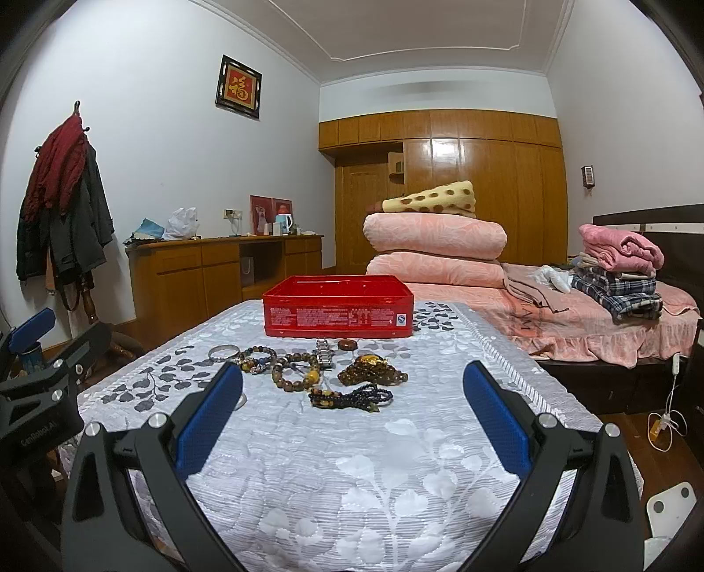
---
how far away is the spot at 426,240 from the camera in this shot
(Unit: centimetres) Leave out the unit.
112.2
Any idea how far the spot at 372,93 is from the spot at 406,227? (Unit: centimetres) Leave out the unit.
350.7
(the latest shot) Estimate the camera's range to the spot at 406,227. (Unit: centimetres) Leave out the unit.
114.8
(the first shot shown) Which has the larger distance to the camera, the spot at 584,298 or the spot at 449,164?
spot at 449,164
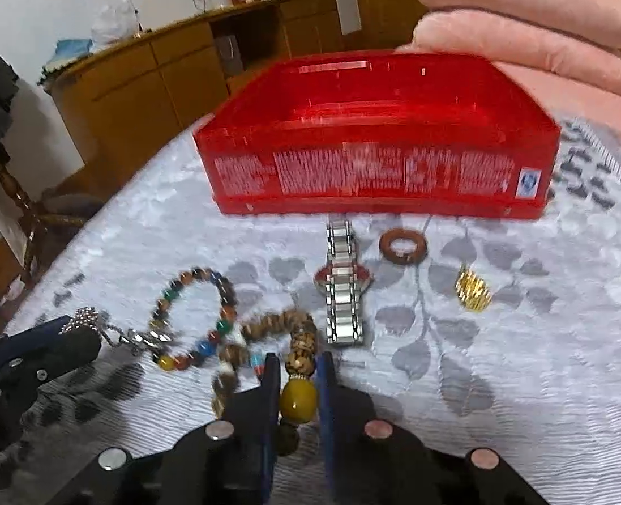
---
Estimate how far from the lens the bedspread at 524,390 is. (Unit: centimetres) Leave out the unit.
12.7
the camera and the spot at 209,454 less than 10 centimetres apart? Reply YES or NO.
YES.
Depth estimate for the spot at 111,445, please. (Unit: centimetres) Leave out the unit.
13.4
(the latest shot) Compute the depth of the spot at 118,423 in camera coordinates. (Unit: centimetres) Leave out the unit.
14.4
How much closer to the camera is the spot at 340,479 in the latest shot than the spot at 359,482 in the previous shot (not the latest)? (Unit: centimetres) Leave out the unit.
8.8
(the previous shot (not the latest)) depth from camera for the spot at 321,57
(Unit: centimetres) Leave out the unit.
281.1
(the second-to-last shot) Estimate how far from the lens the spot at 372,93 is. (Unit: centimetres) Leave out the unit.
335.4
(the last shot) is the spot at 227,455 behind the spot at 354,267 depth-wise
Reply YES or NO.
NO.
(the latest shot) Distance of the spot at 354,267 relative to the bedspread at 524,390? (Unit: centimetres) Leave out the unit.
11.0
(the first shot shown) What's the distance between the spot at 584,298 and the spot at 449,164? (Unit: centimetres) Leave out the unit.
289.3
